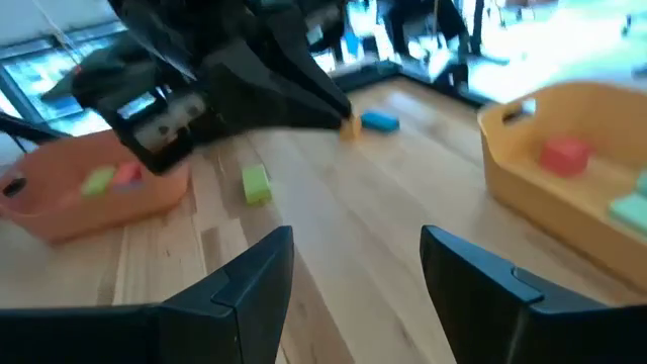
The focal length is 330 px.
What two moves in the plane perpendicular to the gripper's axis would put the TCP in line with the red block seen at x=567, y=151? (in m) 0.222 m right, then 0.028 m down.
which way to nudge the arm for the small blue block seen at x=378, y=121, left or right Right.
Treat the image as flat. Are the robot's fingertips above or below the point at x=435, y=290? Above.
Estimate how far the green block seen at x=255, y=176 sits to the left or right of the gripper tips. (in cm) 10.7 cm left.
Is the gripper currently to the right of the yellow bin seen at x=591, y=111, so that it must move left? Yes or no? No.
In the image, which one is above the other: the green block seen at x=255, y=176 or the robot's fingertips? The green block seen at x=255, y=176.
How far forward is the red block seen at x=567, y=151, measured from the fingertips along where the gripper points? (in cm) 21.8 cm.
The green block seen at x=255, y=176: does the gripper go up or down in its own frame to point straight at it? Down.
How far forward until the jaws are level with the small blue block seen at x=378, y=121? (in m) 0.382 m.
